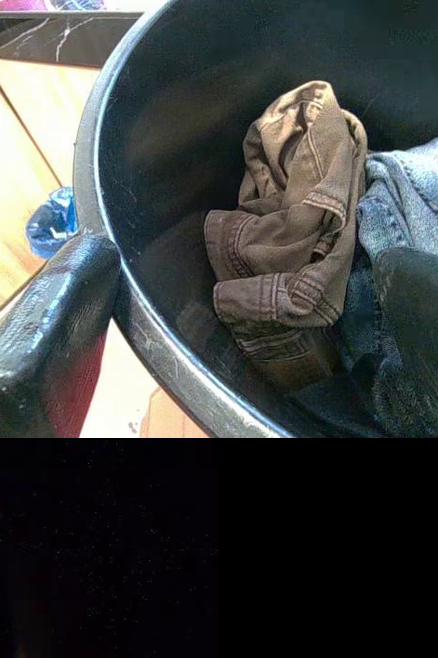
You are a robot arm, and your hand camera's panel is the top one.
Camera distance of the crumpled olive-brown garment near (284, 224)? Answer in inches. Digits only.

9.0

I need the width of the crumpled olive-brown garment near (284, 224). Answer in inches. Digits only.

3.7

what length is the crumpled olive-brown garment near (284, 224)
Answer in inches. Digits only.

7.4

